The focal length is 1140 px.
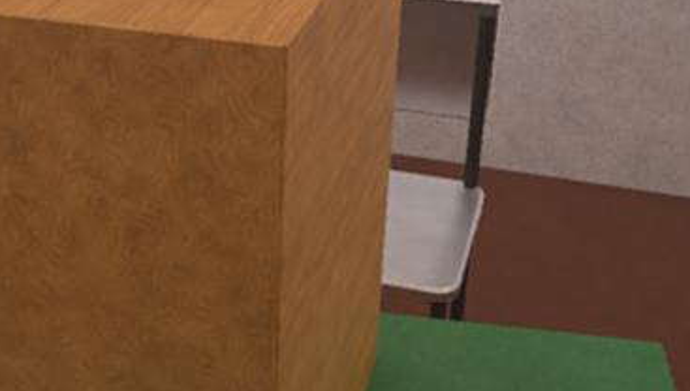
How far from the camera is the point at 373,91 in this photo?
3.570ft

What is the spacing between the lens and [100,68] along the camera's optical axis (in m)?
0.74

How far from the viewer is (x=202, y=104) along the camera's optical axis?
2.417ft

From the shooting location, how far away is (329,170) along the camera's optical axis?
3.013 ft

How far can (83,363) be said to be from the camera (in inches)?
33.88

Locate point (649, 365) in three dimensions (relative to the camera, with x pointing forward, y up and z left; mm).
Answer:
(1432, -197, -353)

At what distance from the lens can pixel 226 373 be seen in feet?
2.74

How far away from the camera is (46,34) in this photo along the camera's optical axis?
0.74 m

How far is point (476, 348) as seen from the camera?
1436mm

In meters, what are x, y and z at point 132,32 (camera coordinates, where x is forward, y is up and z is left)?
(0.723, 0.105, 0.137)

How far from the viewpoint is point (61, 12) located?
2.454 ft
